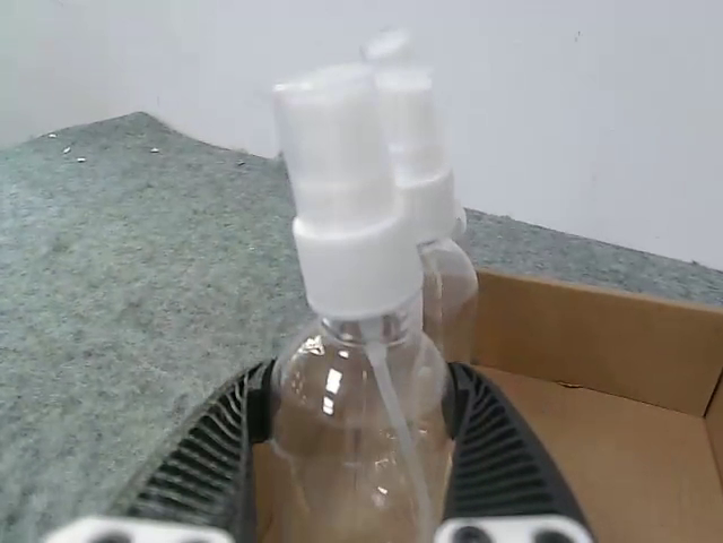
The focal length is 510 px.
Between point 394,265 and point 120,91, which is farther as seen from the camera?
point 120,91

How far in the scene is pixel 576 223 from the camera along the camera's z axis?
366mm

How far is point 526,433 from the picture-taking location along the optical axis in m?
0.10

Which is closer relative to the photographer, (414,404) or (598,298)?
(414,404)

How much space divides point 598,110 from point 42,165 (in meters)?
0.48

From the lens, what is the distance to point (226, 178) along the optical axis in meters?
0.46

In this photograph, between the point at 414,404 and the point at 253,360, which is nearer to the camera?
the point at 414,404

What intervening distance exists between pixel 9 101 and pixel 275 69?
21.42 inches

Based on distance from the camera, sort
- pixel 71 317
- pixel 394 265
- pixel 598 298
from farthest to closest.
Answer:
pixel 71 317
pixel 598 298
pixel 394 265

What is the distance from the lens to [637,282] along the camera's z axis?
315mm

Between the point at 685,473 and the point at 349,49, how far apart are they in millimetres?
355

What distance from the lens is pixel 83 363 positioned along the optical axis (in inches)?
9.92

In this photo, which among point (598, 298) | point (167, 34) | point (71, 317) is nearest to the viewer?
point (598, 298)

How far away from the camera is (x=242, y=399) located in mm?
108

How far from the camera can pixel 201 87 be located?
513mm

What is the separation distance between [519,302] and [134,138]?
484 millimetres

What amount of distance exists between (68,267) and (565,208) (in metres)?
0.34

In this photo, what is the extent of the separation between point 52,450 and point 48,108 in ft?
2.13

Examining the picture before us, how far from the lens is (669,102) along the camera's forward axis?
11.82 inches

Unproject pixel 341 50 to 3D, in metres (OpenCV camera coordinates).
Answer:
(-0.024, -0.177, 0.407)

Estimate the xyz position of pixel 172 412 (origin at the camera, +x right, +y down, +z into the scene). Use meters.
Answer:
(-0.088, 0.062, 0.226)

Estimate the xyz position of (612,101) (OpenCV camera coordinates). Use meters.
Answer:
(0.149, -0.106, 0.317)

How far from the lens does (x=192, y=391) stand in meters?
0.24
